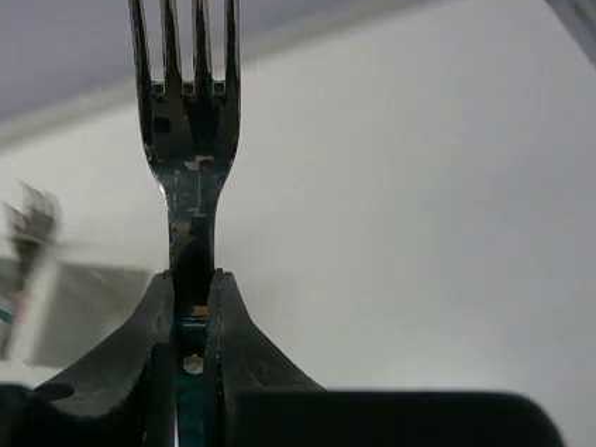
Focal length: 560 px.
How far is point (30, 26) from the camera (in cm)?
54.6
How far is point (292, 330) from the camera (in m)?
0.47
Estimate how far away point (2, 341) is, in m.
0.47
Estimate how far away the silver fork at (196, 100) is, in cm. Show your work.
True size ≈ 2.5 cm
Edges: (138, 102), (238, 99)
Size in pixels = sqrt((238 - 138)^2 + (102 - 99)^2) = 100 px
Distance = focal length * true size / size in pixels = 560 * 2.5 / 100 = 14.0 cm
